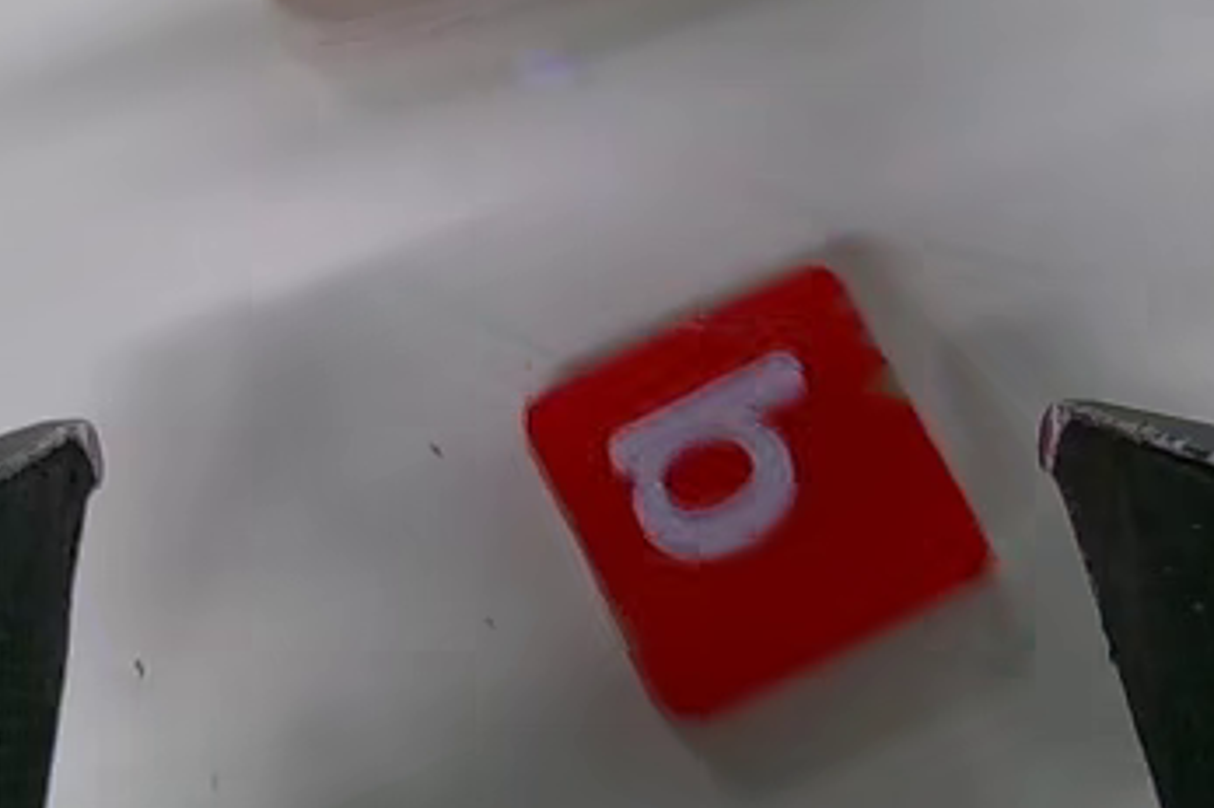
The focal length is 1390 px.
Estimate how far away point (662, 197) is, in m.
0.147
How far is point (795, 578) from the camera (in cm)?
11.7
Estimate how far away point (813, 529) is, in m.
0.118
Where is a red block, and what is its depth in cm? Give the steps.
Pixel: (767, 508)
Edges: (673, 329), (834, 651)
Size in the image = √((834 − 673)² + (651 − 329)²) = 360 px
True size ≈ 3.1 cm
Distance = focal length × true size / size in the image = 1390 × 3.1 / 360 = 12.0 cm
